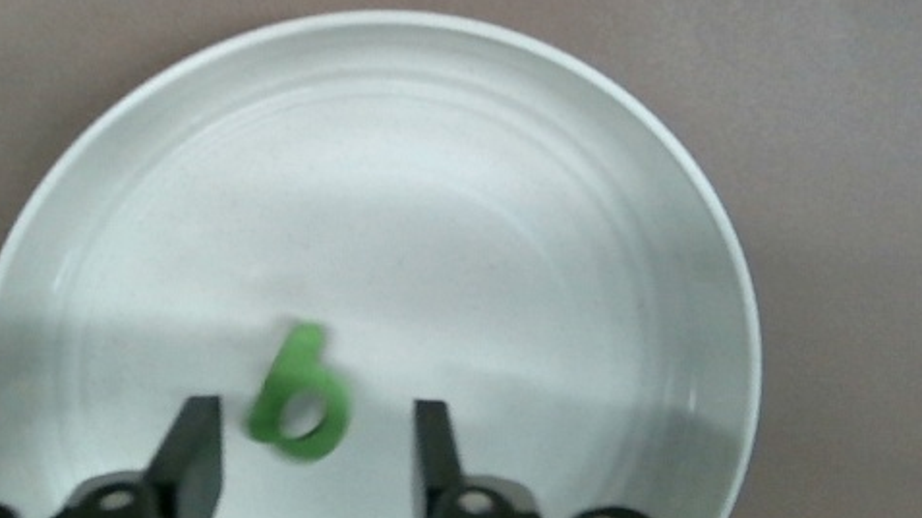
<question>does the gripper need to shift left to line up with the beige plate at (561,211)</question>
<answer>no</answer>
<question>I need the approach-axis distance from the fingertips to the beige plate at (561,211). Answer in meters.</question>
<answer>Still 0.042 meters.</answer>
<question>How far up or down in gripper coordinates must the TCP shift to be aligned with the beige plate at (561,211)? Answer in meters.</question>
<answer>Move the gripper 0.045 meters up.</answer>
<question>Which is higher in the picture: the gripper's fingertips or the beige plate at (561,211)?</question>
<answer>The beige plate at (561,211) is higher in the picture.</answer>
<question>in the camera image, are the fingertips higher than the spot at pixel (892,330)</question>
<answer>No.</answer>
